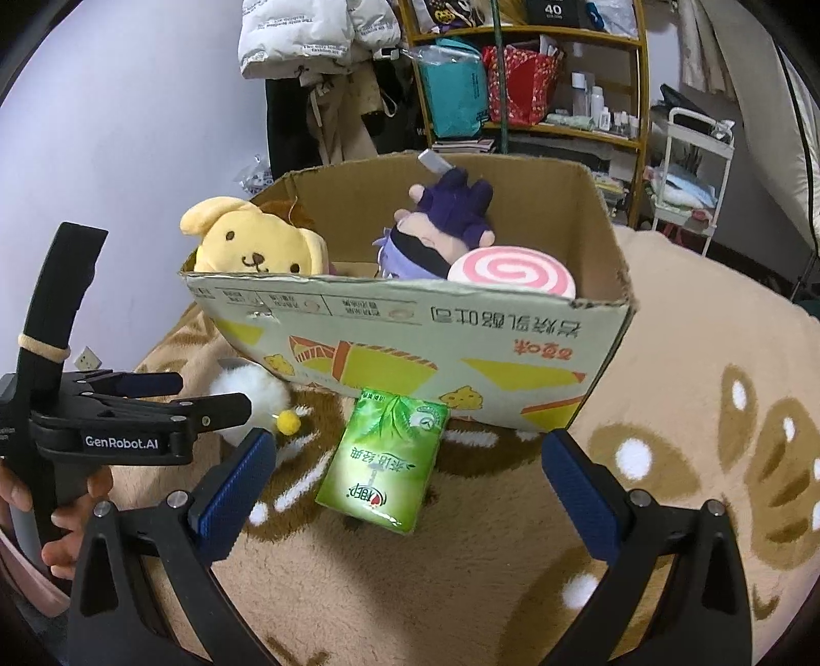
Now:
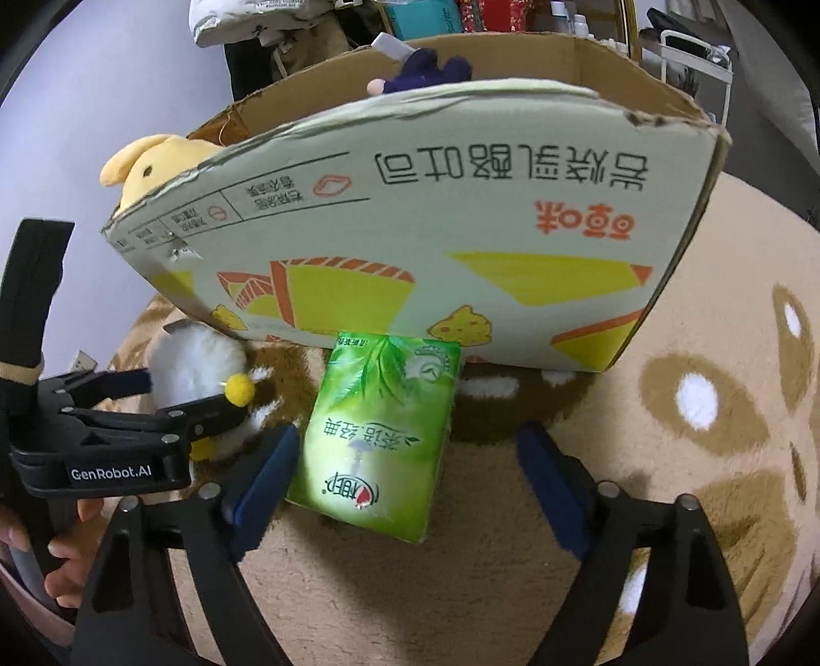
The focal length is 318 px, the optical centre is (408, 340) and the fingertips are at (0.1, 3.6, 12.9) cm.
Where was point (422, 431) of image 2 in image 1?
[417, 461]
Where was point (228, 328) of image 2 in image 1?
[276, 371]
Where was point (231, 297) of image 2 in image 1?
[294, 352]
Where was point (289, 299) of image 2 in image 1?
[344, 364]
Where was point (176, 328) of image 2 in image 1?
[233, 365]
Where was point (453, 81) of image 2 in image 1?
[477, 206]
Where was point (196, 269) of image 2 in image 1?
[270, 328]
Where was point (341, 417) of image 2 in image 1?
[363, 447]
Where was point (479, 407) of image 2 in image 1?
[469, 451]
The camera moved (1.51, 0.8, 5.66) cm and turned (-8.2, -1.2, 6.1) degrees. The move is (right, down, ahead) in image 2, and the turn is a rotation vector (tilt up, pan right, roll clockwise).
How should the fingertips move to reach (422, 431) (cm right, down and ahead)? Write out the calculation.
Match in image 1: (417, 461)
Lens distortion: too large to triangulate
Estimated depth ≈ 10.6 cm
Right of the camera = (x - centre x) × depth / focal length = (422 - 408) × 10.6 / 318 = 0.5 cm
Down from the camera = (y - centre y) × depth / focal length = (431 - 340) × 10.6 / 318 = 3.0 cm
Offset = (right, down, depth) - fingertips = (0.5, 3.0, 10.6) - (0.1, 3.6, 12.9) = (0.4, -0.6, -2.3) cm
Would the fingertips close on that exact spot? maybe
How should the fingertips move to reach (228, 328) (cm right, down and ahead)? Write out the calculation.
Match in image 1: (276, 371)
Lens distortion: too large to triangulate
Estimated depth ≈ 16.9 cm
Right of the camera ≈ -10.9 cm
Down from the camera ≈ -0.7 cm
Offset = (right, down, depth) - fingertips = (-10.9, -0.7, 16.9) - (0.1, 3.6, 12.9) = (-11.0, -4.3, 4.0) cm
Would the fingertips close on that exact spot? no
